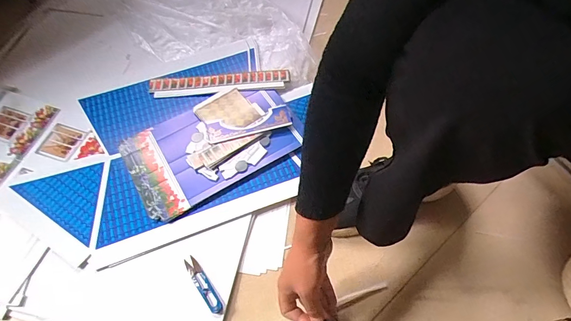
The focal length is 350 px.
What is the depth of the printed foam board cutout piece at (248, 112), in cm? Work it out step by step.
Endpoints: (202, 122), (284, 103)
Actual size ≈ 17.1 cm
Apparent size = √((284 - 202)² + (122 - 103)²) = 84 px
Distance from the camera = focal length × actual size / apparent size = 350 × 17.1 / 84 = 71.3 cm
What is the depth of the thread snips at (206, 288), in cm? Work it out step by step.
Endpoints: (186, 259), (221, 315)
Actual size ≈ 10.6 cm
Apparent size = √((221 - 186)² + (315 - 259)²) = 66 px
Distance from the camera = focal length × actual size / apparent size = 350 × 10.6 / 66 = 56.2 cm
